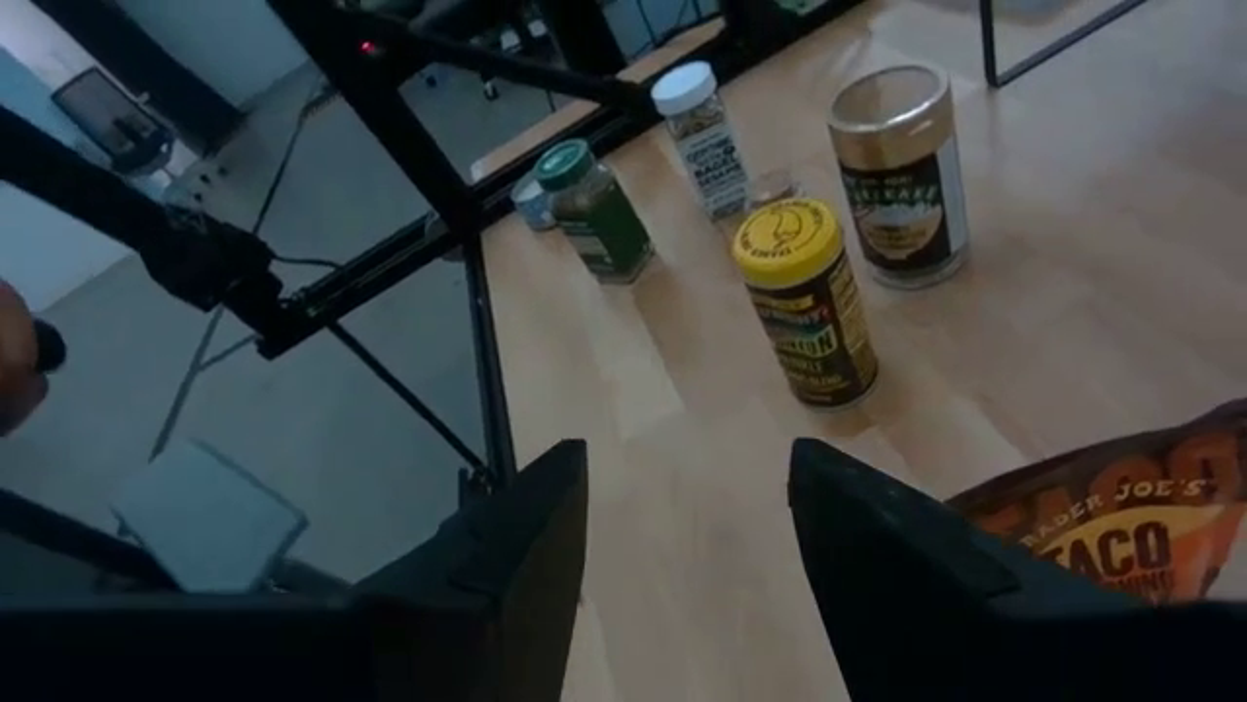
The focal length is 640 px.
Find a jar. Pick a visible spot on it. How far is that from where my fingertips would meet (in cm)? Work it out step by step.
Where the fingertips would meet: at (690, 459), depth ≈ 10.9 cm
Jar: at (591, 207), depth ≈ 45.3 cm
Forward = object depth − fingertip depth = 45.3 − 10.9 = 34.4 cm
Right of the fingertips ≈ -3.7 cm
Down from the fingertips ≈ -12.2 cm
Distance = √(forward² + right² + down²) = √(34.4² + (-3.7)² + (-12.2)²) = 36.7 cm
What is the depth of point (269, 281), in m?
0.687
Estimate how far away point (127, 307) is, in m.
4.112
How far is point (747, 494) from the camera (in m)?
0.334
